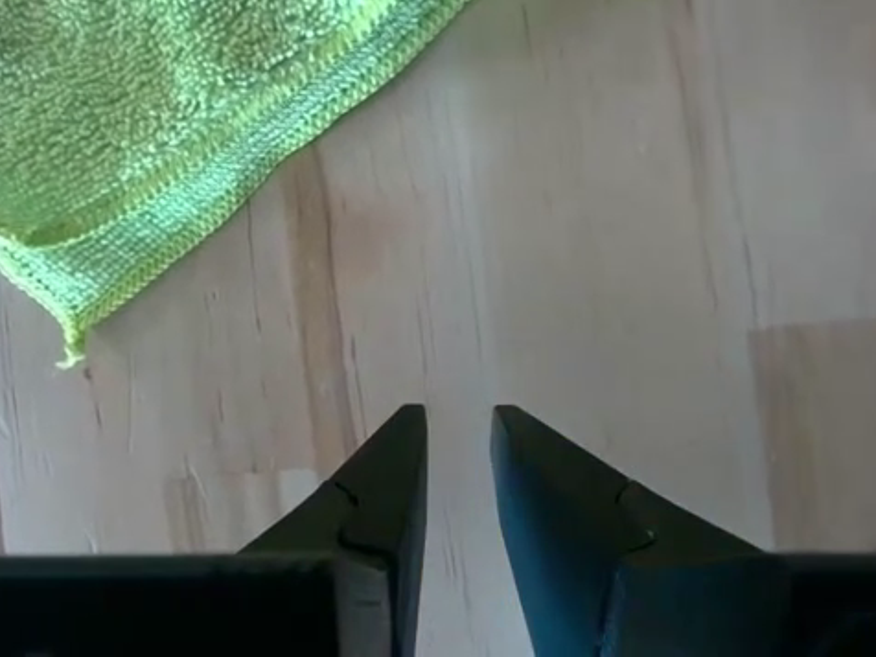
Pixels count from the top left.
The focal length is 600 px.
Determine whether the green towel at (x=100, y=113) is positioned to the right of the gripper in the frame. (yes/no)
No
From the tips of the fingers, how far forward along the approach axis is the green towel at (x=100, y=113)? [millimeters] A rough figure will do. Digits only.
52
